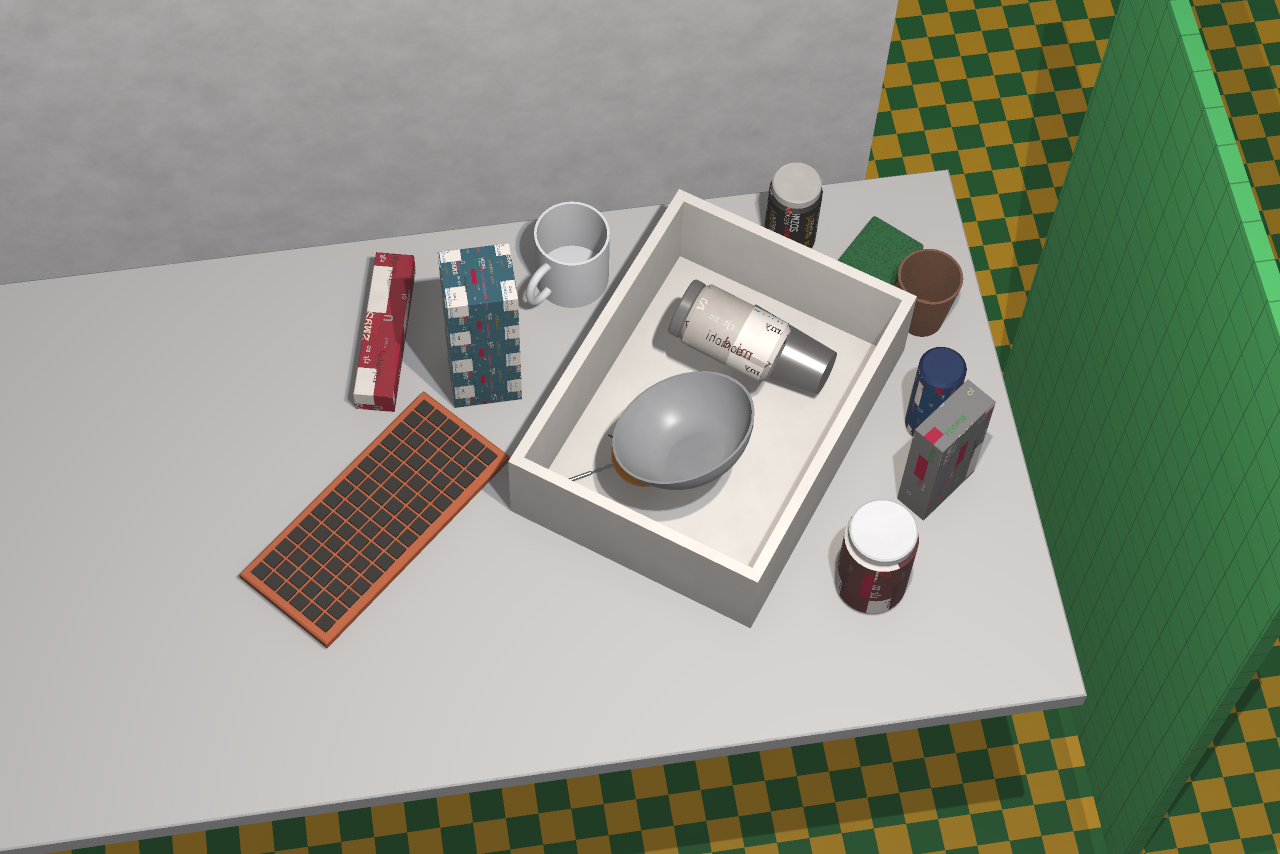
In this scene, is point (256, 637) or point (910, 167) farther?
point (910, 167)

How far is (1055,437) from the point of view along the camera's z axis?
3245mm

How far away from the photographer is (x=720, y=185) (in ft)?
11.405

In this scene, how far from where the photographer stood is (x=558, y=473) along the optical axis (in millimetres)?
2749

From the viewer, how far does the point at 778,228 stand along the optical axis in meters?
2.842

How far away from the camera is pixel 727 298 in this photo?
2.703 meters

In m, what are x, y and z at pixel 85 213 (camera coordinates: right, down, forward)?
(-0.747, -0.288, 3.289)

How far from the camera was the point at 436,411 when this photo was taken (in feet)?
9.077

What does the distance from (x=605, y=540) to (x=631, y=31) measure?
0.782 meters

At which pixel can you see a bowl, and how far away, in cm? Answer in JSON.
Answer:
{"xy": [684, 430], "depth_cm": 269.1}

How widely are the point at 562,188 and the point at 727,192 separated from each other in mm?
246

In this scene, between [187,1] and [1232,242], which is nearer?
[1232,242]

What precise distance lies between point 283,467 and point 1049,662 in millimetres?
878

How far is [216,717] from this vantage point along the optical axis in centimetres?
260.4

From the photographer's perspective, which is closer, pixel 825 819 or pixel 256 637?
pixel 256 637

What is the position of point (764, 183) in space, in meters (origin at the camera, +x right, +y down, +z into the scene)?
(0.178, -0.348, 3.490)

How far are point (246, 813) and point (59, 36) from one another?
39.67 inches

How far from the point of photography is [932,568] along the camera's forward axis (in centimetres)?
270.7
